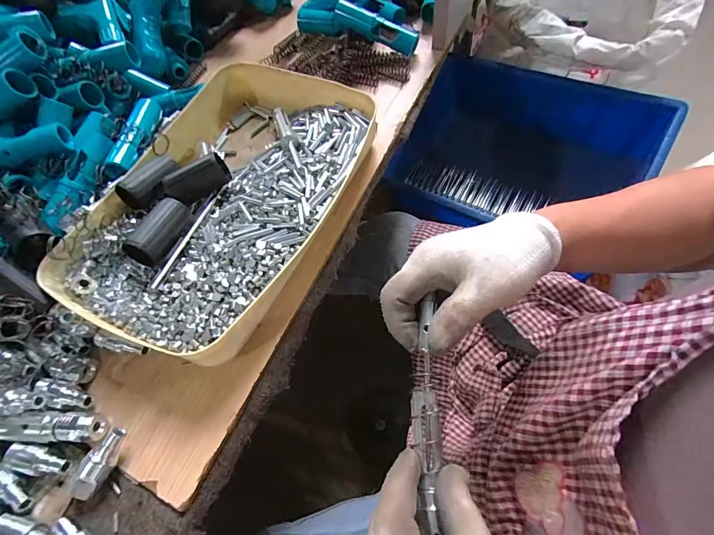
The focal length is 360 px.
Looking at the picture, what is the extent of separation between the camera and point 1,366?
31.3 centimetres

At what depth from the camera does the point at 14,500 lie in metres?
0.277

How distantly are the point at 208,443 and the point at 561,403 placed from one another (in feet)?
0.856

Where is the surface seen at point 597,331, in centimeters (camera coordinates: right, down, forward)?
(16.2, 4.3, 24.0)

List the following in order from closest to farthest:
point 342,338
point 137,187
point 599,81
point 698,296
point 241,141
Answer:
point 698,296 < point 137,187 < point 241,141 < point 599,81 < point 342,338

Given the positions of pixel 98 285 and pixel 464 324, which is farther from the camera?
pixel 98 285

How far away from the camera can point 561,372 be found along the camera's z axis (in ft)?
0.854

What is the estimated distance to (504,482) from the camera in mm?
259

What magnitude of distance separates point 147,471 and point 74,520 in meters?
0.058

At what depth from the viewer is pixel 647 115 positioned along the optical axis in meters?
0.560

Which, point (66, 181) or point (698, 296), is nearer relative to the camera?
point (698, 296)

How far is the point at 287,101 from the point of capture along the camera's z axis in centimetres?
45.7

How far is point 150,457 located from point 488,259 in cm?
30.2

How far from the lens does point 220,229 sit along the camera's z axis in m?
0.345

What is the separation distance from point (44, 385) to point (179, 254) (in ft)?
0.521

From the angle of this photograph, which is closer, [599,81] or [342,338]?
[599,81]

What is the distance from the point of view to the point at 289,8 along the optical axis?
1.938ft

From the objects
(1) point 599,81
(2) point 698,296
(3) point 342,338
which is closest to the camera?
(2) point 698,296

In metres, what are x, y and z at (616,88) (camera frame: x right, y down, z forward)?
(0.420, -0.291, 0.578)

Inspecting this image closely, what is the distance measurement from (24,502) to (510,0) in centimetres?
89.2

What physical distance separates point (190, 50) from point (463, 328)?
23.51 inches

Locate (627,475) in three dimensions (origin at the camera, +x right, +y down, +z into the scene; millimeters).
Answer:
(135, 104, 178)

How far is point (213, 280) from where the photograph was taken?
0.310 m
